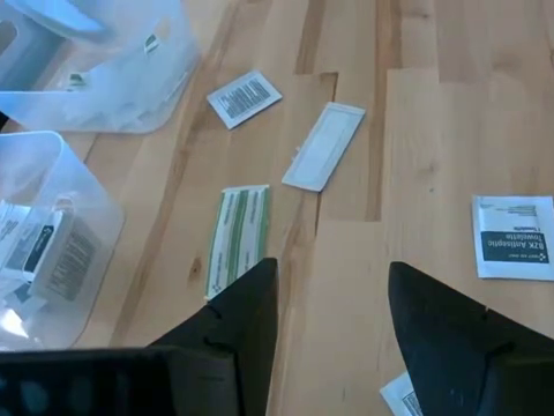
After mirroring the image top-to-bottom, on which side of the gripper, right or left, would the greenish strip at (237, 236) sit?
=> left
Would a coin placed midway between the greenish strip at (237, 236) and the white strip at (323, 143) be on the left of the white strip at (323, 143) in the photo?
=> yes
